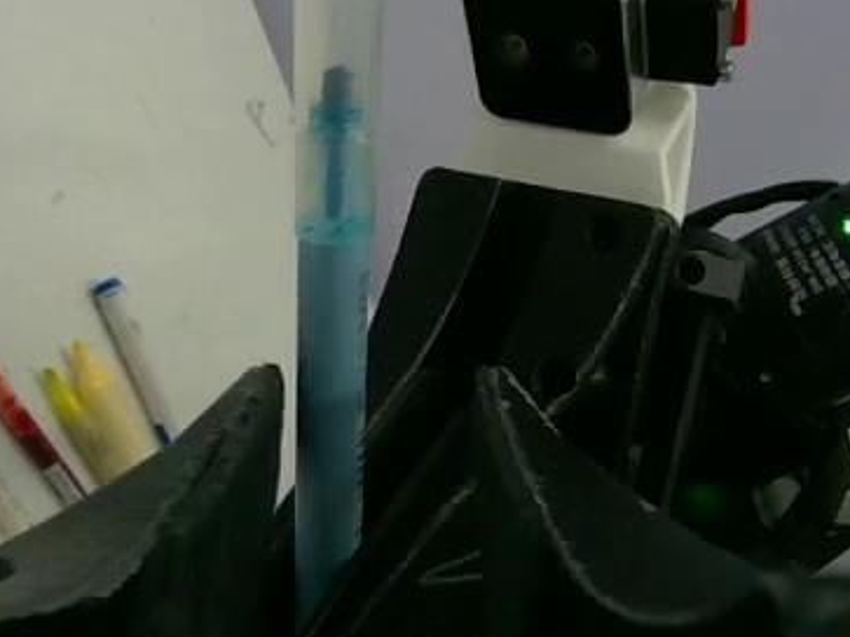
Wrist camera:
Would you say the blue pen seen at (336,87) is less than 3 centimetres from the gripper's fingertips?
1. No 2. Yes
1
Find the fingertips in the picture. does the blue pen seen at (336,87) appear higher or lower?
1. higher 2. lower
1
